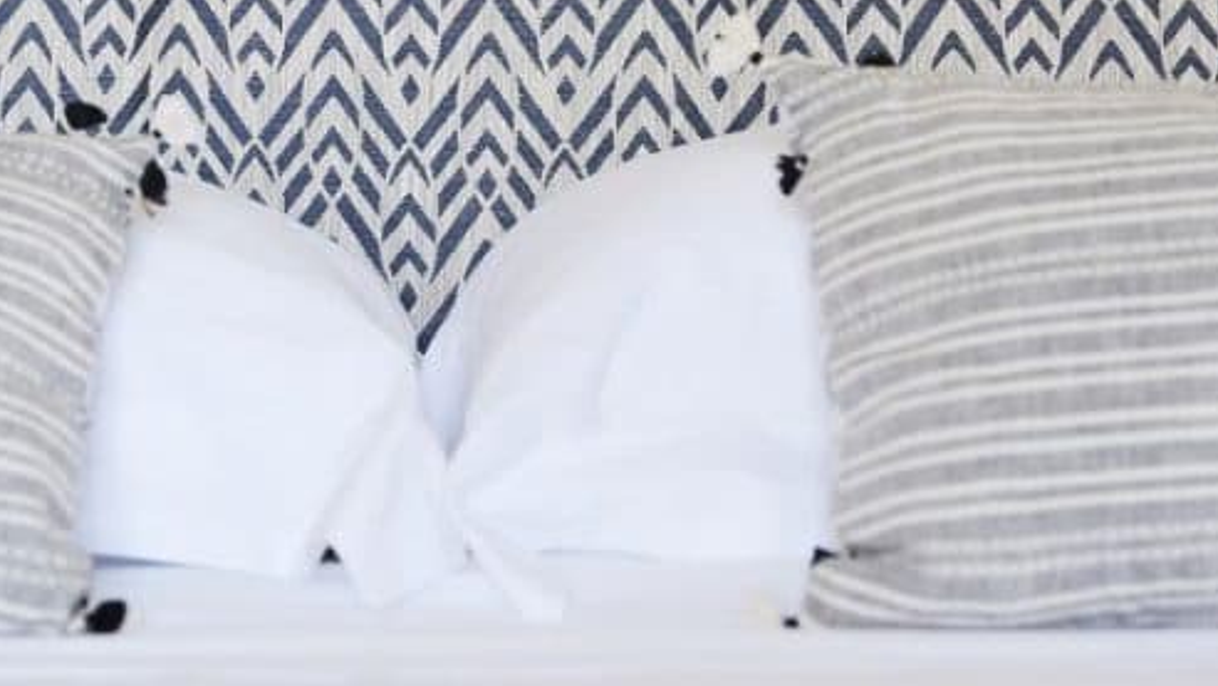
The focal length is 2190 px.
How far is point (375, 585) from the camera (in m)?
1.188
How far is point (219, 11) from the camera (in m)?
1.456
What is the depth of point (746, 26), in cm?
142.7
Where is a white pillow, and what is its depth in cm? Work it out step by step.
Position in the image: (639, 375)
Endpoints: (508, 588), (778, 137)
Apparent span = √((778 − 508)² + (588 − 137)²) = 526 px
True span ≈ 29.4 cm
Depth = focal length × true span ÷ apparent span = 2190 × 29.4 ÷ 526 = 122.4 cm
